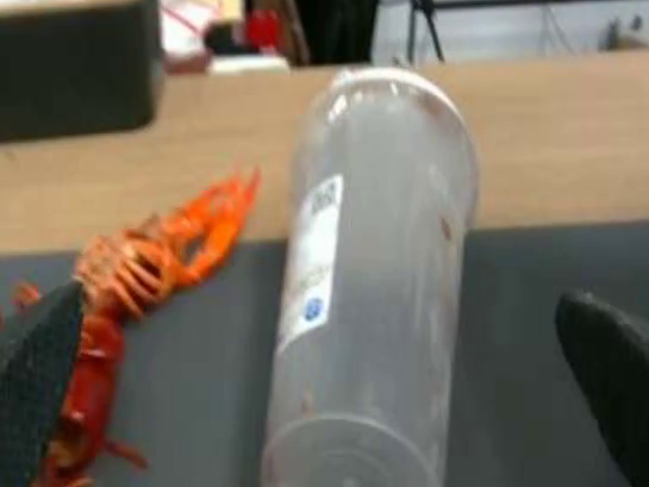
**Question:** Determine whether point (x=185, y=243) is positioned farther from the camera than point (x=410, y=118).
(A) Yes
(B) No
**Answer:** (A)

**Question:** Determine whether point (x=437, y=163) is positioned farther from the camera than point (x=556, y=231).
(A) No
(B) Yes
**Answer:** (A)

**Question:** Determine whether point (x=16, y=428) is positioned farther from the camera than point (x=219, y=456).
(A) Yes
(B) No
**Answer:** (B)

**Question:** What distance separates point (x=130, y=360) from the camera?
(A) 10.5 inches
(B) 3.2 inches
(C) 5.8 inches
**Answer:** (A)

